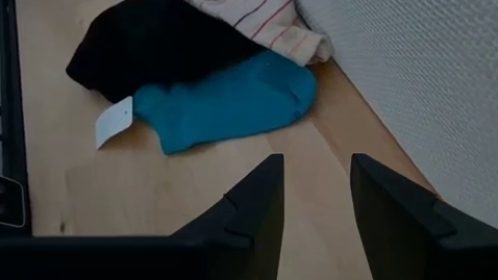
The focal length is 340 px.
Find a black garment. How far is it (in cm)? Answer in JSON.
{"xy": [153, 42], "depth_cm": 31.9}
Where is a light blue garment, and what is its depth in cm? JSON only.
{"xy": [253, 97], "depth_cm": 31.6}
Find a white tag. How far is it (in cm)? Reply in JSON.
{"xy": [117, 118], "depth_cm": 31.5}
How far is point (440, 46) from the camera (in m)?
0.182
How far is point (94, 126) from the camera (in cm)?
32.9
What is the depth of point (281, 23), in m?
0.318
